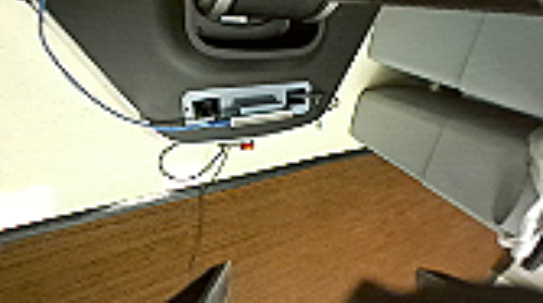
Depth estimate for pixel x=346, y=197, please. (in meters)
1.323 meters
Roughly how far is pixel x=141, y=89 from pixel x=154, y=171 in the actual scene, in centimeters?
48.2 centimeters
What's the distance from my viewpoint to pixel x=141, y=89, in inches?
14.9 inches
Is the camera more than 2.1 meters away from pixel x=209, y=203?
no
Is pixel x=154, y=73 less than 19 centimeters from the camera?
no
